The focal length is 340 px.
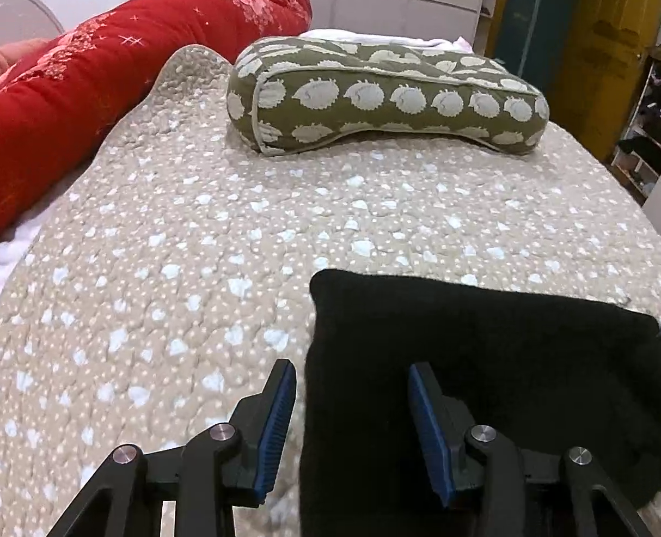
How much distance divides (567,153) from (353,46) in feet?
1.30

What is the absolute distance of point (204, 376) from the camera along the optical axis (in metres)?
0.18

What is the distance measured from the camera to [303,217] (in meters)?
0.28

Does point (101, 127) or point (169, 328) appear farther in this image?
point (101, 127)

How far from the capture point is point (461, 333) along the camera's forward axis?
0.15 m

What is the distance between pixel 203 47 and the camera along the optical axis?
45.6 cm

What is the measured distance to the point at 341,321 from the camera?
16.0 cm

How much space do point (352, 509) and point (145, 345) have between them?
15.7cm

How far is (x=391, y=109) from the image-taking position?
334 millimetres

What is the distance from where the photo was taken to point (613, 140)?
167.9 cm

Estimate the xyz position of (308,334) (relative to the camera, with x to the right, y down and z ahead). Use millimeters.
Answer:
(-13, 39, 199)

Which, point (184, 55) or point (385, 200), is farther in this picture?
point (184, 55)

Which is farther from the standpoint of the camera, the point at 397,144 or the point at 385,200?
the point at 397,144

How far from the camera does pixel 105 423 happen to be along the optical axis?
15.0 centimetres

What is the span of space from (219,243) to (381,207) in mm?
140

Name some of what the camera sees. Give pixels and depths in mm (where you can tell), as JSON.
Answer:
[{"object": "black pants", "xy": [464, 371], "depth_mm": 143}, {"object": "red rolled duvet", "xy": [83, 93]}, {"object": "olive patterned pillow", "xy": [387, 98], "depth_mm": 326}]

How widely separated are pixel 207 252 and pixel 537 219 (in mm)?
315

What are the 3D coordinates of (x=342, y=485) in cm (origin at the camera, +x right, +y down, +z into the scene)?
(0.4, 8.5, 11.3)
